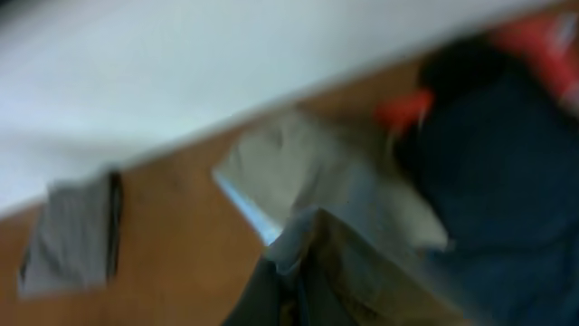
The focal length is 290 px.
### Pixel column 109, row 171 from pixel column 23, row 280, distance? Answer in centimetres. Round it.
About 34 centimetres.

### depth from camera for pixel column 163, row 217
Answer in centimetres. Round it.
About 67 centimetres.

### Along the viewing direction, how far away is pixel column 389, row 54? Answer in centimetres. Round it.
About 58 centimetres.

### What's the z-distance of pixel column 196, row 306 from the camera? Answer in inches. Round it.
About 22 inches.

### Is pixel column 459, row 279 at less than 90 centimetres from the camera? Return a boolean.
True

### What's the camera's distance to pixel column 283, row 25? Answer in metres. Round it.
About 0.49 metres.

